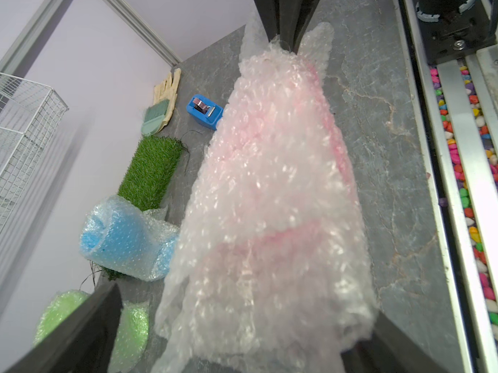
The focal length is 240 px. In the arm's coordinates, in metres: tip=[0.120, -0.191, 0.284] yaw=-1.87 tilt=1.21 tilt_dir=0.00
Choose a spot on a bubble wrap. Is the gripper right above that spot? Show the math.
Bubble wrap: at (126, 241)
Spot straight below the gripper: (370, 331)
Gap right in the picture: about -0.299 m
Gap up in the picture: about 0.119 m
Picture right, in the arm's axes = (cos(yaw), sin(yaw)) = (cos(-1.87), sin(-1.87)) = (-0.295, -0.956)
Picture up, in the arm's axes = (-sin(yaw), cos(yaw)) = (0.956, -0.295)
Move = gap right * picture right + gap up * picture up = -0.299 * (-0.295, -0.956) + 0.119 * (0.956, -0.295) = (0.202, 0.251) m
Goal = tip + move = (0.120, -0.191) + (0.202, 0.251) = (0.322, 0.060) m
Length of the move = sqrt(0.202^2 + 0.251^2) = 0.322 m
Lined up (within 0.02 m)? 0.322 >= 0.02, so no
